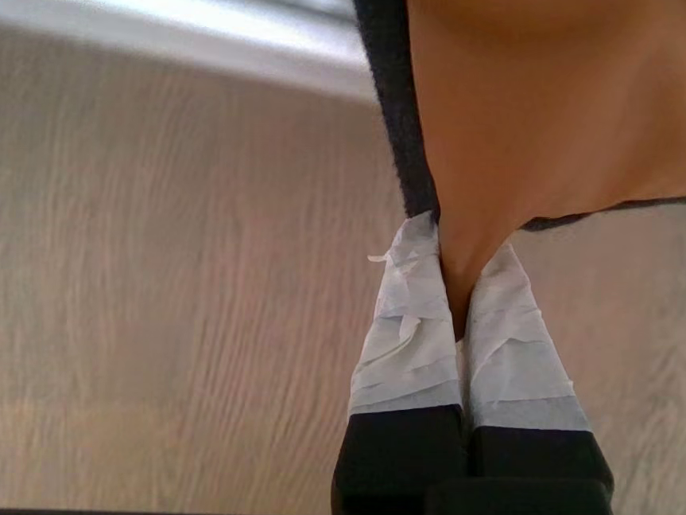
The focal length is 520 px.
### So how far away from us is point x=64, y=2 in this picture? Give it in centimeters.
Somewhere near 23.6 centimeters.

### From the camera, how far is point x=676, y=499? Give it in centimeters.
It's roughly 47.2 centimeters from the lens.

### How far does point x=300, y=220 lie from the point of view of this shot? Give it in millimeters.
It's roughly 350 millimeters from the lens.

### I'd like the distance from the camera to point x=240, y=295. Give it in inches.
Close to 14.0 inches.

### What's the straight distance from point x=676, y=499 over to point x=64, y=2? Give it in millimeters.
I get 607 millimeters.

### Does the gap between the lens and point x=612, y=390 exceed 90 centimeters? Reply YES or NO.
NO

